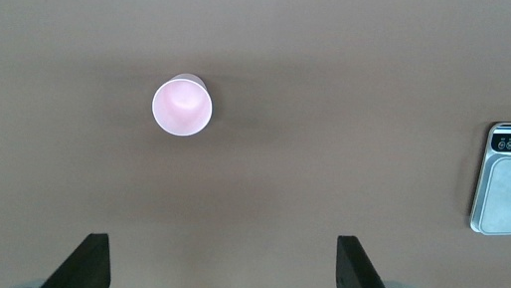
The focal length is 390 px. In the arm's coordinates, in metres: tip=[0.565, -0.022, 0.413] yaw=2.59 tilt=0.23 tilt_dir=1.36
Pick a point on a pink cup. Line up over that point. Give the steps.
Pink cup: pixel (181, 104)
Where the gripper would land: (219, 55)
Offset right in the picture ≈ -0.059 m
Offset up in the picture ≈ -0.067 m
Picture right, in the arm's axes = (cos(yaw), sin(yaw)) = (cos(2.59), sin(2.59)) = (-0.852, 0.524)
Picture up, in the arm's axes = (-sin(yaw), cos(yaw)) = (-0.524, -0.852)
Move = offset right · picture right + offset up · picture up = -0.059 · (-0.852, 0.524) + (-0.067) · (-0.524, -0.852) = (0.085, 0.026) m
Goal = tip + move = (0.565, -0.022) + (0.085, 0.026) = (0.650, 0.004) m
Length of the move = √(0.085² + 0.026²) = 0.089 m
Lined up to begin with (within 0.02 m)? 0.089 ≥ 0.02, so no
